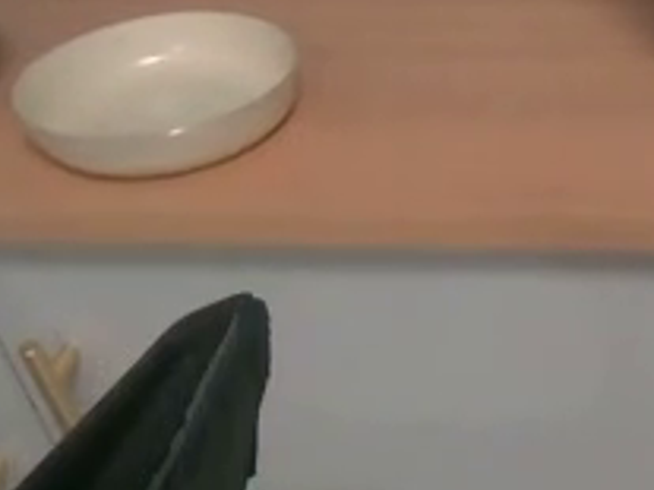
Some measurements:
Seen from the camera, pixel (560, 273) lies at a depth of forty-five centimetres.
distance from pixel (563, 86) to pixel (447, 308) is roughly thirteen centimetres
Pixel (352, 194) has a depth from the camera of forty-five centimetres.
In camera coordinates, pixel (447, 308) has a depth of forty-eight centimetres.
